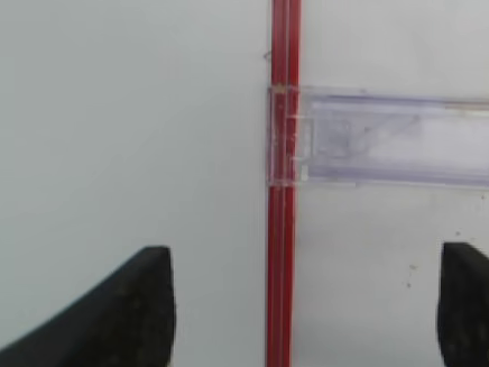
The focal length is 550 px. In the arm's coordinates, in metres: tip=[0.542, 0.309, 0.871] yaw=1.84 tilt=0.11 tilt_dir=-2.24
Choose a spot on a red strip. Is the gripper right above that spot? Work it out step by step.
Red strip: pixel (283, 317)
Where the gripper would land: (319, 155)
Error right in the picture ≈ -0.015 m
Error up in the picture ≈ -0.075 m
Picture right, in the arm's axes = (cos(yaw), sin(yaw)) = (cos(1.84), sin(1.84)) = (-0.266, 0.964)
Picture up, in the arm's axes = (-sin(yaw), cos(yaw)) = (-0.964, -0.266)
Move = error right × picture right + error up × picture up = -0.015 × (-0.266, 0.964) + (-0.075) × (-0.964, -0.266) = (0.076, 0.005) m
Goal = tip + move = (0.542, 0.309) + (0.076, 0.005) = (0.618, 0.314) m
Distance to move = √(0.076² + 0.005²) = 0.076 m
Lined up (within 0.02 m)? 0.076 ≥ 0.02, so no
